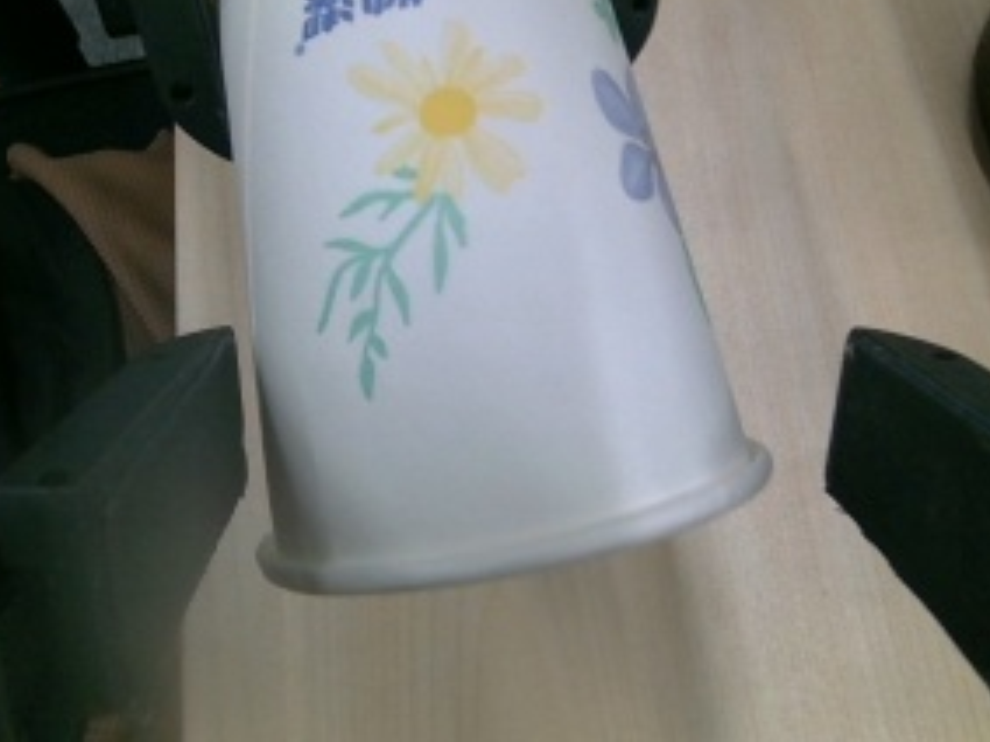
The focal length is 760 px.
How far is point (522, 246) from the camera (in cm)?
7.5
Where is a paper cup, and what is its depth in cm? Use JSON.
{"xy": [508, 435], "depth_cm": 7.1}
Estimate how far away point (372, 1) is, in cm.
8.2
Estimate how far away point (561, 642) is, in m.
0.158
